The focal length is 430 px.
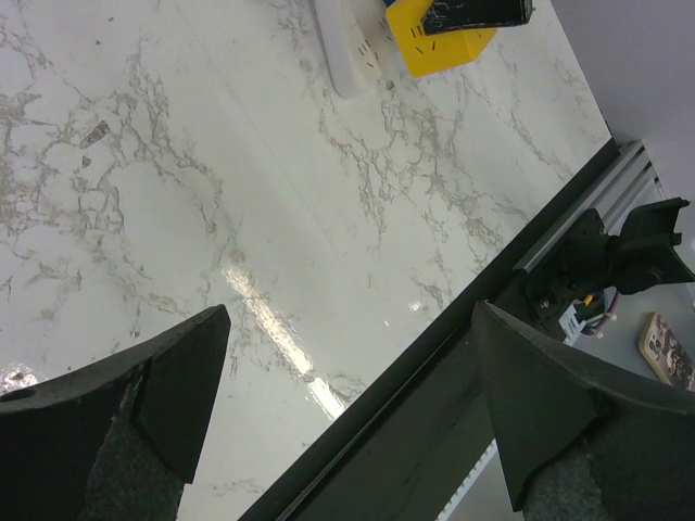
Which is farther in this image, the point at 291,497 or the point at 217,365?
the point at 291,497

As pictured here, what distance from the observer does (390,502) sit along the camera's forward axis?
1.280 feet

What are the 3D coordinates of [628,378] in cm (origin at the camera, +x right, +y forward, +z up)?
(5.4, 8.3, -2.3)

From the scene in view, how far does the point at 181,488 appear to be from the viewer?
111 millimetres

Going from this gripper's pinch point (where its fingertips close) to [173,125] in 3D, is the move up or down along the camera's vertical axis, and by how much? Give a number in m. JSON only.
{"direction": "up", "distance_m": 0.126}

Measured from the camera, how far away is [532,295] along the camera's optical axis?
51.1 cm

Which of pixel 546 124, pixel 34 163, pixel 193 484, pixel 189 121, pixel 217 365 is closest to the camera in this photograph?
pixel 217 365

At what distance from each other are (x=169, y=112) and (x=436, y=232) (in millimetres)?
278

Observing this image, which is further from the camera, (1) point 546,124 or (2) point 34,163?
(1) point 546,124

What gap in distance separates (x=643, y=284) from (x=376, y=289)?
0.310m

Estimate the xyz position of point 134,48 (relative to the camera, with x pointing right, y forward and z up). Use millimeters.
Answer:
(-169, 325, 165)

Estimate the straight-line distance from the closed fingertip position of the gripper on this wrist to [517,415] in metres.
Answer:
0.063

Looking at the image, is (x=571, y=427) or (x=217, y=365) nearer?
(x=571, y=427)

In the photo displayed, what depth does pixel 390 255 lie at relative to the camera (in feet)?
1.393

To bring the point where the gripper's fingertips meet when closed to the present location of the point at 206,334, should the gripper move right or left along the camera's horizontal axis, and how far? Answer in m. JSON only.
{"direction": "left", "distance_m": 0.042}

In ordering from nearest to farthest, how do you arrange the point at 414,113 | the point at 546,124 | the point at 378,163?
the point at 378,163 → the point at 414,113 → the point at 546,124

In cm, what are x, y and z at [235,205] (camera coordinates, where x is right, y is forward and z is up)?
(-9.8, 35.2, 4.7)

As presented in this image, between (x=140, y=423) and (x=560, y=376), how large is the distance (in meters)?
0.088

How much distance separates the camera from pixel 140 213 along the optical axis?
12.42 inches

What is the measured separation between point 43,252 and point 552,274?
52.2 centimetres

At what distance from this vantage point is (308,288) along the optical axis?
0.377 m

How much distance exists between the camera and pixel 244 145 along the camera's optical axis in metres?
0.361

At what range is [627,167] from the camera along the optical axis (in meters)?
0.669

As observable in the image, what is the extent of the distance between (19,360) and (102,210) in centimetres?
11.2

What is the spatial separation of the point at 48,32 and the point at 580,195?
63.3 cm

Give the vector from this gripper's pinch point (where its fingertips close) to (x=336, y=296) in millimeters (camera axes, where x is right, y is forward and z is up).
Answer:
(-15, 241, -13)

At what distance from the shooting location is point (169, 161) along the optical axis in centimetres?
33.0
